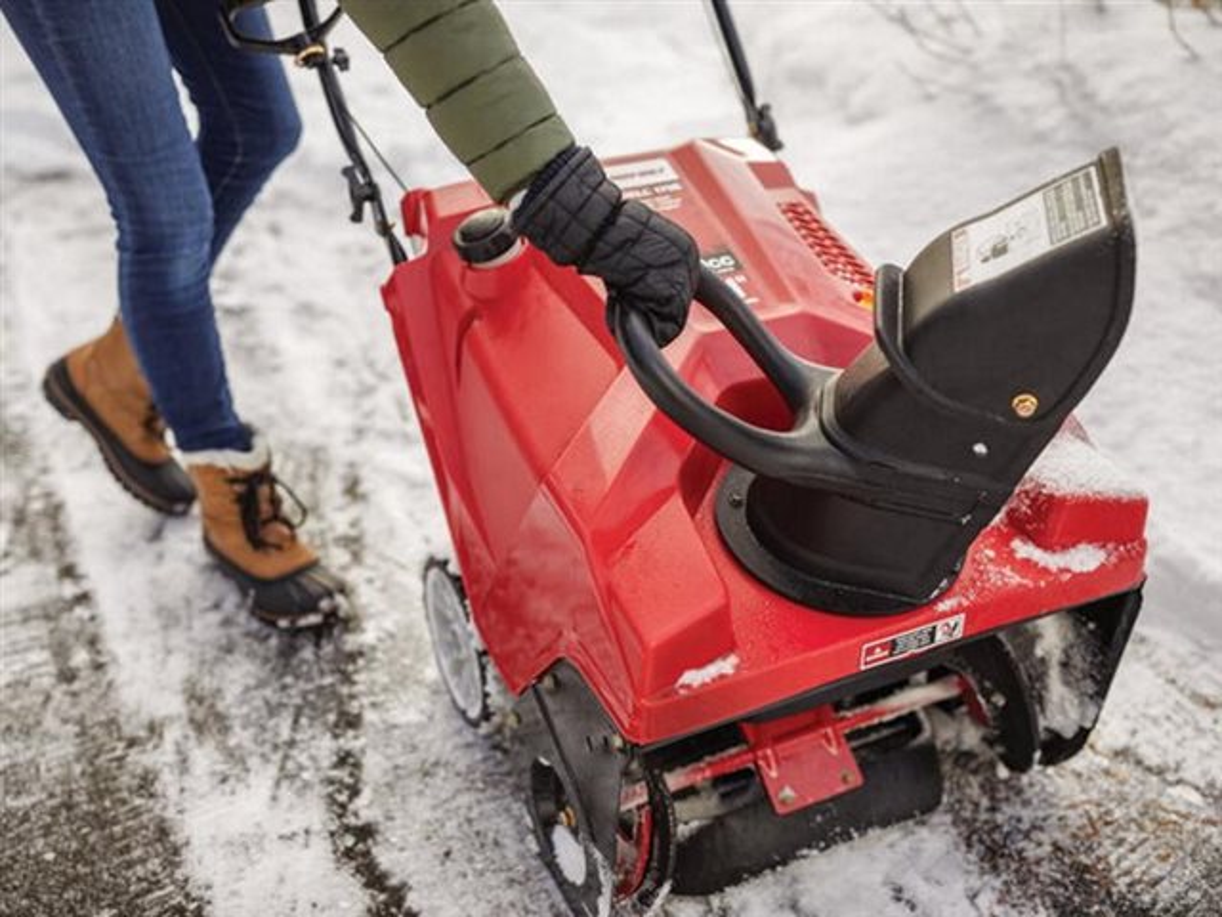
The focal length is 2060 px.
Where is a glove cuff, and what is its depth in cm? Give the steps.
Pixel: (568, 207)
Edge pixels: (545, 253), (592, 153)
Apparent span = sqrt((592 - 545)**2 + (253 - 153)**2) = 110 px
Real span ~ 9.1 cm
Distance = focal length * real span / apparent span = 2060 * 9.1 / 110 = 170.4 cm
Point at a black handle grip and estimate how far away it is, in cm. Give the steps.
Pixel: (804, 402)
Edge pixels: (613, 318), (957, 516)
Apparent span = sqrt((957 - 613)**2 + (516 - 318)**2) = 397 px
Real span ~ 33.2 cm
Distance = focal length * real span / apparent span = 2060 * 33.2 / 397 = 172.3 cm
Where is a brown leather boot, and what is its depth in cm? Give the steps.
Pixel: (121, 419)
Edge pixels: (77, 348), (180, 514)
Apparent span = sqrt((180 - 77)**2 + (514 - 348)**2) = 195 px
Real span ~ 25.6 cm
Distance = focal length * real span / apparent span = 2060 * 25.6 / 195 = 270.4 cm
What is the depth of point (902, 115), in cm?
331.7
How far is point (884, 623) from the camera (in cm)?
182.8
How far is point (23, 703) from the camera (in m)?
2.428
